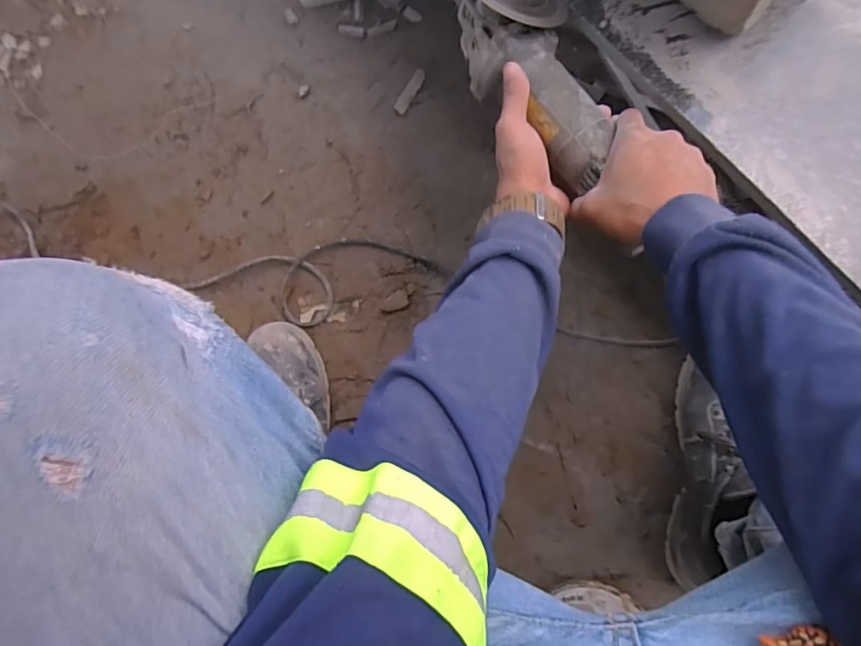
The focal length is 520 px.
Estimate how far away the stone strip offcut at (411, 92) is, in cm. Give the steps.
Opposite edges: (423, 70), (396, 114)
Real size ≈ 7.3 cm
Size in pixels = √((423 - 396)² + (114 - 70)²) = 52 px
Depth = focal length × real size / size in pixels = 520 × 7.3 / 52 = 73.0 cm
